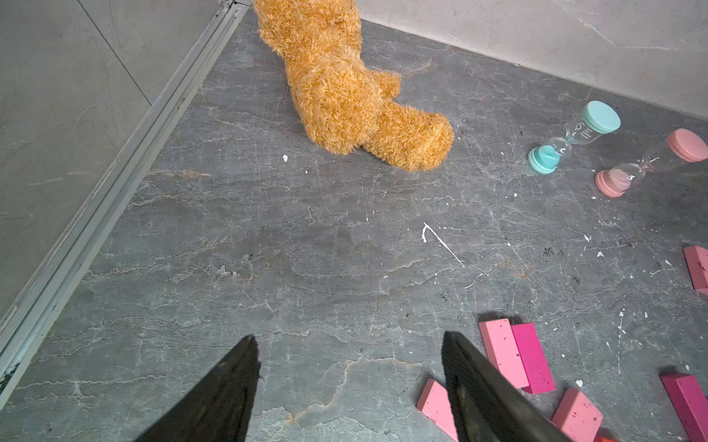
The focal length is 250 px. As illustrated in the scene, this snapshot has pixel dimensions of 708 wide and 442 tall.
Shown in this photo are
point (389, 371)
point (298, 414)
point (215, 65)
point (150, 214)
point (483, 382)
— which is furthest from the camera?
point (215, 65)

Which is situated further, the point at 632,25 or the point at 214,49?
the point at 632,25

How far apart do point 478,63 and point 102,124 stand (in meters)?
0.603

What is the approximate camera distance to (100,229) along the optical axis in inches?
10.82

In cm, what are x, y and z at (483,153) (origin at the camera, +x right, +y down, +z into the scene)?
(20.0, -8.5, 37.9)

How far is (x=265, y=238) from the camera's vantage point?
288mm

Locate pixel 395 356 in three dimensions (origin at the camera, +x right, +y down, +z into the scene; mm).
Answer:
(44, 140, 256)

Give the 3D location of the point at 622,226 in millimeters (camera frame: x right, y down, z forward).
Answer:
(392, 20, 358)

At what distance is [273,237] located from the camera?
0.948 ft

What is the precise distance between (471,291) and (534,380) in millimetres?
94

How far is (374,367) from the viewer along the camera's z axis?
0.250m

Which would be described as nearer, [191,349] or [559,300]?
[191,349]

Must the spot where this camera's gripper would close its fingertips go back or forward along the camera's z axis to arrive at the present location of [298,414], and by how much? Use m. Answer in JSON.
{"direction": "forward", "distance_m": 0.133}

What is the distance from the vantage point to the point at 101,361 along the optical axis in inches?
8.88

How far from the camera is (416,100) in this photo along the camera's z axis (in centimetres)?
40.6

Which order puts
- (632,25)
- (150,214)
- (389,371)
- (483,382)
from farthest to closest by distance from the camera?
(632,25) → (150,214) → (389,371) → (483,382)

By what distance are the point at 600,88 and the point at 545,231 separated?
37.2cm

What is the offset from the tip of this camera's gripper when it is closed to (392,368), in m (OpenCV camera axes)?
(0.040, 0.099, 0.156)

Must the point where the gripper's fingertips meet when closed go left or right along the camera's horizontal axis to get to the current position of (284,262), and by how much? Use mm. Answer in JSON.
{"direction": "left", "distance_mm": 78}

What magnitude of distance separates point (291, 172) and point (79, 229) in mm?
266

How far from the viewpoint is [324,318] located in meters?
0.262

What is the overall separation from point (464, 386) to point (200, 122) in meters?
0.395

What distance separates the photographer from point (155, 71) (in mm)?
384

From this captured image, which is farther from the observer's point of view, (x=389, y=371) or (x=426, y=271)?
(x=426, y=271)

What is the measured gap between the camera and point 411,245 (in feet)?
1.003

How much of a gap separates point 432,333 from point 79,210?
0.456 metres

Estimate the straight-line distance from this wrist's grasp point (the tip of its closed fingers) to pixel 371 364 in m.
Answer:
0.182
